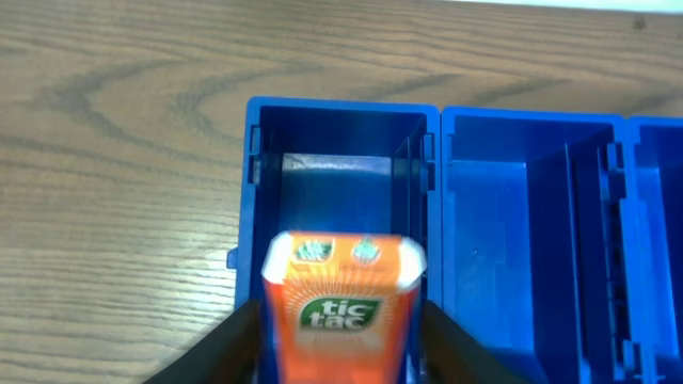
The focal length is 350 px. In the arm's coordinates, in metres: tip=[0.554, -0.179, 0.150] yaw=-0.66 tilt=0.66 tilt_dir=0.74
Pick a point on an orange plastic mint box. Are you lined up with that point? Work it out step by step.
Orange plastic mint box: at (342, 304)
Going straight down, the gripper lands at: (334, 320)
Offset right in the picture ≈ 0.000 m
Offset up in the picture ≈ 0.008 m
Picture right, in the arm's axes = (cos(yaw), sin(yaw)) = (cos(-0.66), sin(-0.66)) = (0.790, -0.613)
Picture up, in the arm's axes = (-sin(yaw), cos(yaw)) = (0.613, 0.790)
Move = offset right × picture right + offset up × picture up = 0.000 × (0.790, -0.613) + 0.008 × (0.613, 0.790) = (0.005, 0.006) m
Target = tip + move = (0.554, -0.179) + (0.005, 0.006) = (0.559, -0.173) m
Distance to move = √(0.005² + 0.006²) = 0.008 m
Lined up (within 0.02 m)? 0.008 < 0.02, so yes
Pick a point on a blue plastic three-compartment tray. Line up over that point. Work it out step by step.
Blue plastic three-compartment tray: at (342, 105)
Going straight down, the gripper lands at: (334, 320)
Offset right in the picture ≈ 0.007 m
Offset up in the picture ≈ 0.095 m
Picture right, in the arm's axes = (cos(yaw), sin(yaw)) = (cos(-0.66), sin(-0.66)) = (0.790, -0.613)
Picture up, in the arm's axes = (-sin(yaw), cos(yaw)) = (0.613, 0.790)
Move = offset right × picture right + offset up × picture up = 0.007 × (0.790, -0.613) + 0.095 × (0.613, 0.790) = (0.064, 0.071) m
Target = tip + move = (0.554, -0.179) + (0.064, 0.071) = (0.618, -0.108) m
Distance to move = √(0.064² + 0.071²) = 0.096 m
Lined up to begin with (within 0.02 m)? 0.096 ≥ 0.02, so no
